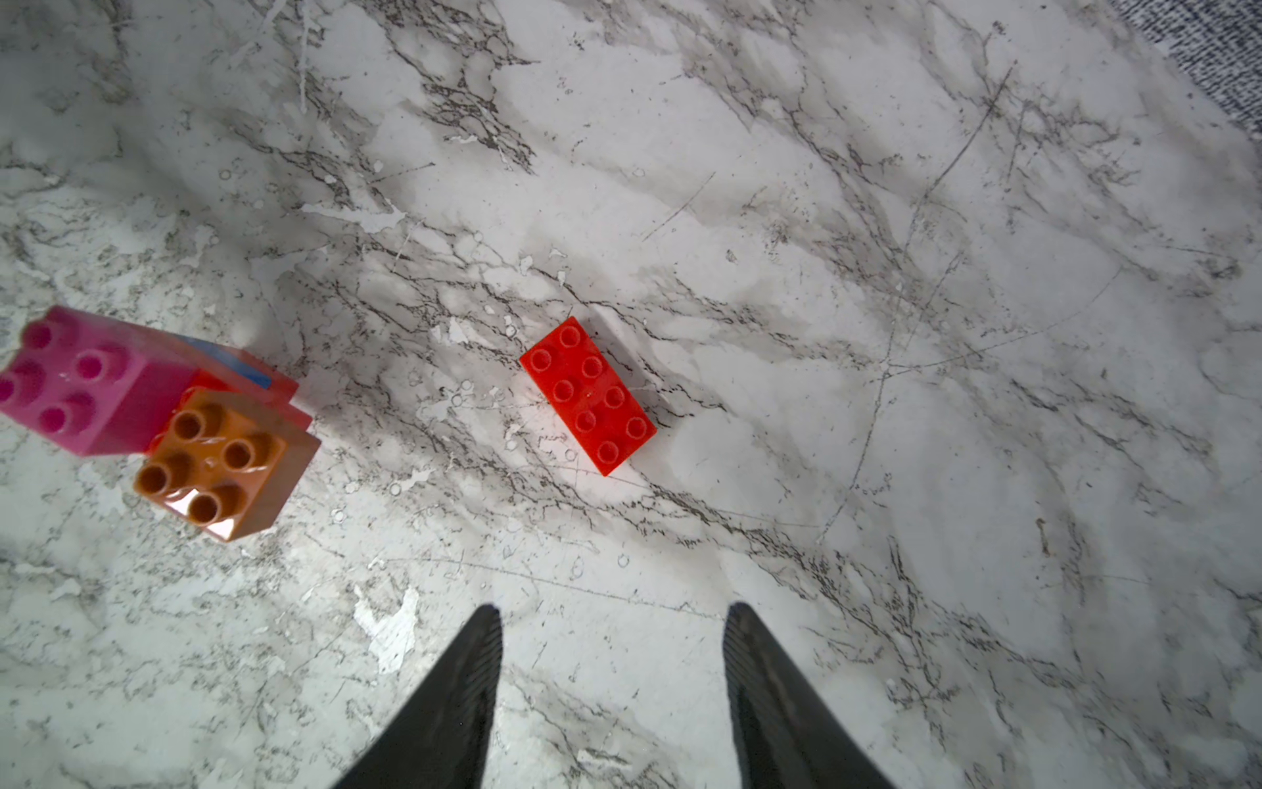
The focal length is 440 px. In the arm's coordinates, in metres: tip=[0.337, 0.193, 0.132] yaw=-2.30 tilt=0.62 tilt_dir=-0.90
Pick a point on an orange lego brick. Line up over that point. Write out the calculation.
Orange lego brick: pixel (230, 458)
Where the gripper would land: (588, 533)
Gap right in the image ~ -0.114 m
Gap up in the image ~ 0.035 m
Image right, in the arm's axes = (cos(yaw), sin(yaw)) = (cos(-2.30), sin(-2.30)) = (-0.666, -0.746)
Image up, in the arm's axes = (-sin(yaw), cos(yaw)) = (0.746, -0.666)
Move = gap right * image right + gap up * image up = -0.114 * (-0.666, -0.746) + 0.035 * (0.746, -0.666) = (0.102, 0.062) m
Target = tip + move = (0.337, 0.193) + (0.102, 0.062) = (0.439, 0.255) m
Length of the move = sqrt(0.102**2 + 0.062**2) = 0.119 m
Lined up to begin with (within 0.02 m)? 0.119 >= 0.02, so no
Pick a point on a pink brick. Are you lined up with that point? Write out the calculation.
Pink brick: pixel (94, 384)
Where the gripper would land: (588, 533)
Gap right in the image ~ -0.151 m
Gap up in the image ~ 0.055 m
Image right, in the arm's axes = (cos(yaw), sin(yaw)) = (cos(-2.30), sin(-2.30)) = (-0.666, -0.746)
Image up, in the arm's axes = (-sin(yaw), cos(yaw)) = (0.746, -0.666)
Move = gap right * image right + gap up * image up = -0.151 * (-0.666, -0.746) + 0.055 * (0.746, -0.666) = (0.142, 0.076) m
Target = tip + move = (0.337, 0.193) + (0.142, 0.076) = (0.479, 0.269) m
Length of the move = sqrt(0.142**2 + 0.076**2) = 0.161 m
Lined up (within 0.02 m)? 0.161 >= 0.02, so no
